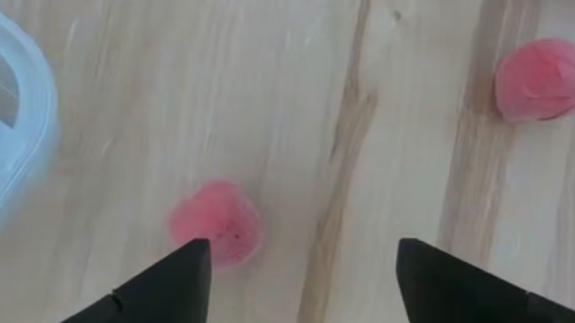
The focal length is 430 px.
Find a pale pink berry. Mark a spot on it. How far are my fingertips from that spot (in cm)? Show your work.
Where the fingertips would meet: pixel (308, 261), depth ≈ 11.0 cm
Pale pink berry: pixel (216, 224), depth ≈ 15.4 cm
Ahead = object depth - fingertip depth = 15.4 - 11.0 = 4.4 cm
Right of the fingertips ≈ -2.9 cm
Down from the fingertips ≈ -0.5 cm
Straight-line distance = √(ahead² + right² + down²) = √(4.4² + (-2.9)² + (-0.5)²) = 5.3 cm
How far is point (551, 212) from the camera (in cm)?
16.8
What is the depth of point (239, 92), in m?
0.164
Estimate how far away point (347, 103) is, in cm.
16.6
